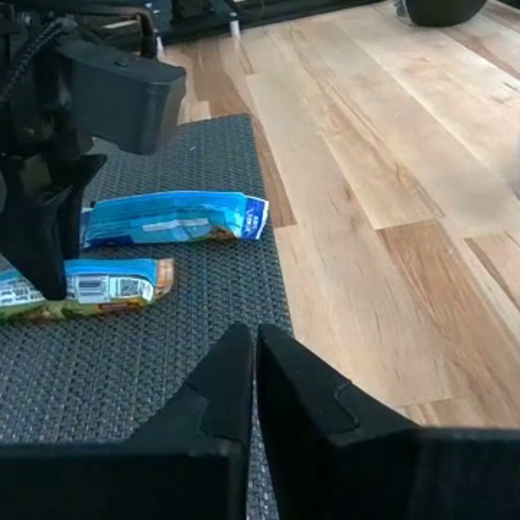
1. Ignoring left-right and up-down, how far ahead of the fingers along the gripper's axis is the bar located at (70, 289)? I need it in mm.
148
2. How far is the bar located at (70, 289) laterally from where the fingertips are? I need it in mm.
left by 88
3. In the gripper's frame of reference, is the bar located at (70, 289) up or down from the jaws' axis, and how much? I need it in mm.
down by 52
